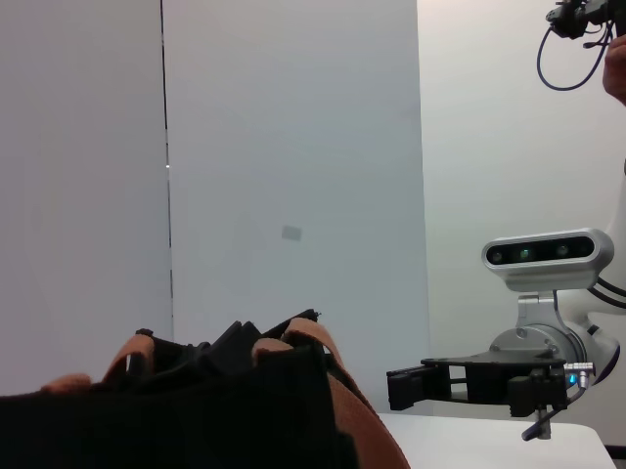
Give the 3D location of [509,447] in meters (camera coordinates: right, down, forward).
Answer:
(0.229, 0.237, 0.679)

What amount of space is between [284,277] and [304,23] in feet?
1.21

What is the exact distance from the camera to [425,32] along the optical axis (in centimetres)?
170.8

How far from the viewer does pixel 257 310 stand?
2.838 feet

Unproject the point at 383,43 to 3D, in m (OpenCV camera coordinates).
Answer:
(0.109, -0.273, 0.842)

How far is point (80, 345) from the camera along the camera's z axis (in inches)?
27.64

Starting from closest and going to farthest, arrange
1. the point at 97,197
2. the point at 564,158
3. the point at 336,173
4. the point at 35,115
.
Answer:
the point at 35,115 < the point at 97,197 < the point at 336,173 < the point at 564,158

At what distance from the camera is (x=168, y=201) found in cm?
89.4

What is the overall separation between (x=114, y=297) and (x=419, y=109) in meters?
0.48

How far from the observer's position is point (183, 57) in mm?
897

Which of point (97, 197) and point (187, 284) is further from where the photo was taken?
point (187, 284)

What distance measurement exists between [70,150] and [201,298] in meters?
0.29

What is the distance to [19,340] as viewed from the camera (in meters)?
0.61

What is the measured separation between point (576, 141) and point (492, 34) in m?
0.38

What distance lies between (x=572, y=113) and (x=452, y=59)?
1.175 feet

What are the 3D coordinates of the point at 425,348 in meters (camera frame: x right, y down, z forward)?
(0.163, 0.152, 0.815)

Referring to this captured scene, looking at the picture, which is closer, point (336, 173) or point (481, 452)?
point (481, 452)

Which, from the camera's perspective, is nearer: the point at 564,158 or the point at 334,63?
the point at 334,63

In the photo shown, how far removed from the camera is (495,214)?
1.69 meters

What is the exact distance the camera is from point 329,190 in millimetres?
850

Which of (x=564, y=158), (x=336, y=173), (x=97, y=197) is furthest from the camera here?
(x=564, y=158)

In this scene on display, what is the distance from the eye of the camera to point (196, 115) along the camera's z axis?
890 millimetres
